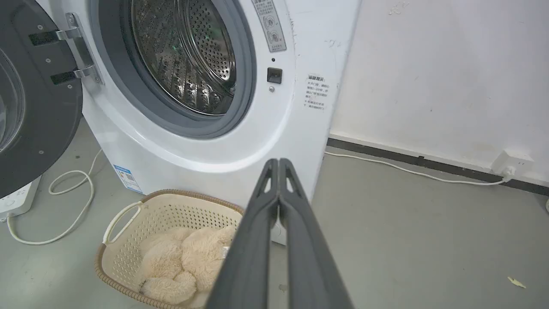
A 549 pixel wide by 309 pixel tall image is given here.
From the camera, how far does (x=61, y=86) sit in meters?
0.399

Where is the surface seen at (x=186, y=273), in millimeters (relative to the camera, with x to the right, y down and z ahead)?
(-183, 257, 440)

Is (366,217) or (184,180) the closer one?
(184,180)

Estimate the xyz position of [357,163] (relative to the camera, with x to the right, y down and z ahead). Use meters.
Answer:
(0.355, 0.046, 0.879)

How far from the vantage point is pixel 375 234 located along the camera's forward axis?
63.9 cm

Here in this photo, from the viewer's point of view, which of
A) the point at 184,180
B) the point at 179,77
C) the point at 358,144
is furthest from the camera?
the point at 358,144

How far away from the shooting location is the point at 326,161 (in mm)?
889

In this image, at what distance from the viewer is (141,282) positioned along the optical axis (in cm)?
40.3

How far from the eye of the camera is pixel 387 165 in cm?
86.7

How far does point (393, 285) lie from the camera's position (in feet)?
1.733

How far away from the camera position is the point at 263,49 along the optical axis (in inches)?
11.80

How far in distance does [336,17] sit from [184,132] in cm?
36.5

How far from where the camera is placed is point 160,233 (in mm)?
558

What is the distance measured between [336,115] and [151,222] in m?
0.738

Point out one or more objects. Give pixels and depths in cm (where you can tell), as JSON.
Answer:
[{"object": "looped cord", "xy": [91, 193]}, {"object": "socket", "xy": [512, 163]}, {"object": "power strip", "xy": [17, 198]}, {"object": "toy", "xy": [184, 262], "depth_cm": 45.3}]

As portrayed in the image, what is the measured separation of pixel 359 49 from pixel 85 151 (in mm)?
1164

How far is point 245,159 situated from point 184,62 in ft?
0.833

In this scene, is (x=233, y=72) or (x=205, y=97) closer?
(x=233, y=72)
